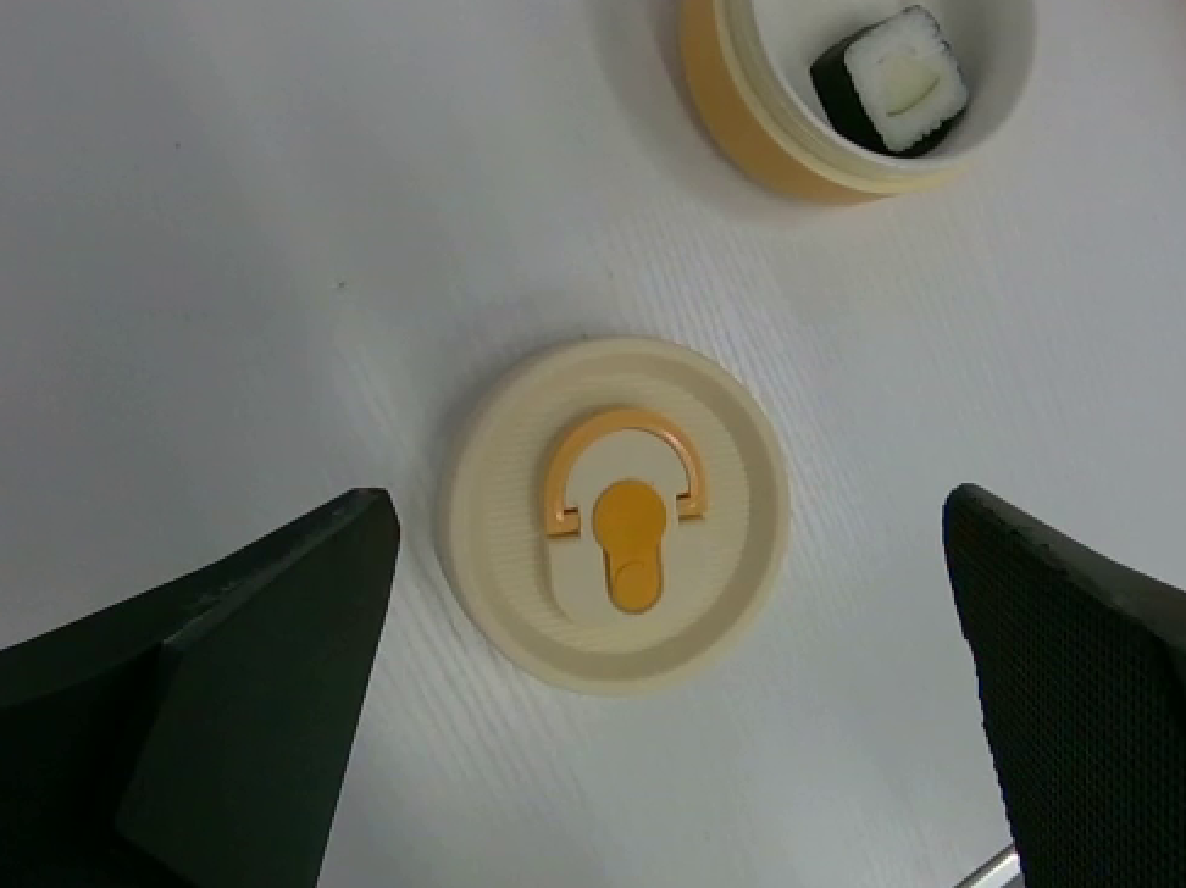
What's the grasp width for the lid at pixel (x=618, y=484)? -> around 0.113 m
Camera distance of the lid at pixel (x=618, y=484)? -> around 0.302 m
